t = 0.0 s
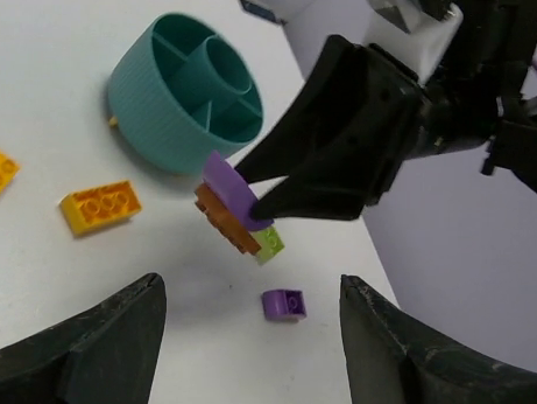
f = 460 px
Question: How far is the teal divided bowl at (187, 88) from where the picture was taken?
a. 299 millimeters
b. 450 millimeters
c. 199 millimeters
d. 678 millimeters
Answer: b.

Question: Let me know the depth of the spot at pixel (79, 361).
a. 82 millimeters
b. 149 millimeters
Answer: a.

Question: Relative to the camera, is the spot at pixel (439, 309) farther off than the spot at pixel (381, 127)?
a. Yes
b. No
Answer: a.

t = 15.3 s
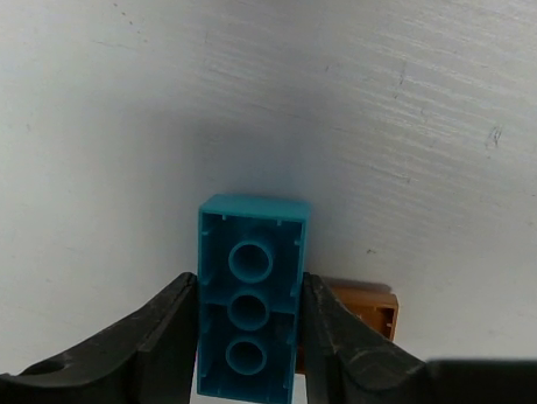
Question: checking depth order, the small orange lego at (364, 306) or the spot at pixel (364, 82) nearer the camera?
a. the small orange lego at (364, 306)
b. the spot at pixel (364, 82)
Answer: b.

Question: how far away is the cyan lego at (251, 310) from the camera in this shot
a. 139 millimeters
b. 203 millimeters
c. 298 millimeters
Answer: a.

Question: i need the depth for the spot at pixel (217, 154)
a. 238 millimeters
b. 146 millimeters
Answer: b.

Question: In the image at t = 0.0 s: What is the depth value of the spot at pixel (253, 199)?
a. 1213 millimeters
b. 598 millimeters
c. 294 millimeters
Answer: c.

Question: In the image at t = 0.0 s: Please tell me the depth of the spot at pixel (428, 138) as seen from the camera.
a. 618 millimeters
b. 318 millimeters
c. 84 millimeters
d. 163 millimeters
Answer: b.

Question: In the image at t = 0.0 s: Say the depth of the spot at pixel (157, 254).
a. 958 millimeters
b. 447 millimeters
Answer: b.

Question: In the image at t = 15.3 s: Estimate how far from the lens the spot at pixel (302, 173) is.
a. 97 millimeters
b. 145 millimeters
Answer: b.

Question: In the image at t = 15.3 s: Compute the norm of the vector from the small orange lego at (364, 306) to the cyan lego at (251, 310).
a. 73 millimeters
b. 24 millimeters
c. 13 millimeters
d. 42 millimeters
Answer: d.

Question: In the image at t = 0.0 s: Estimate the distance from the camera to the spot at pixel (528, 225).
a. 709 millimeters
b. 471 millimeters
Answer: a.

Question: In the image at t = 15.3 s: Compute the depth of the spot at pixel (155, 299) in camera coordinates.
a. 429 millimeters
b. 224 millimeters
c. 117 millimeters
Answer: c.

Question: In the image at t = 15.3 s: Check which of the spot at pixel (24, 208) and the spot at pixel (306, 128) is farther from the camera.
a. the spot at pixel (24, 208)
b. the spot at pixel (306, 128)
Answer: a.

